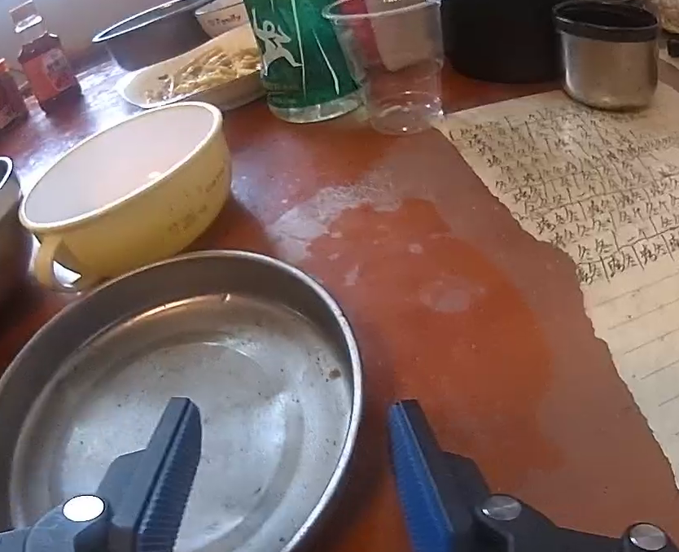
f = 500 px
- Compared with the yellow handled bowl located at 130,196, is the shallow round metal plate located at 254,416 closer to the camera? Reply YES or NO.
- YES
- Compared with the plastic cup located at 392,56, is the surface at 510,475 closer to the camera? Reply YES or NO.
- YES
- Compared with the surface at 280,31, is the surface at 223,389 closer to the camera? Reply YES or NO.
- YES
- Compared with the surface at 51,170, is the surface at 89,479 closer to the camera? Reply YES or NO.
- YES
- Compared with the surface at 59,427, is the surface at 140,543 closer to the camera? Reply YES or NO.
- YES
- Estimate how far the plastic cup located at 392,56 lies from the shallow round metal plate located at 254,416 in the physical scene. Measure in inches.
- roughly 7.3 in
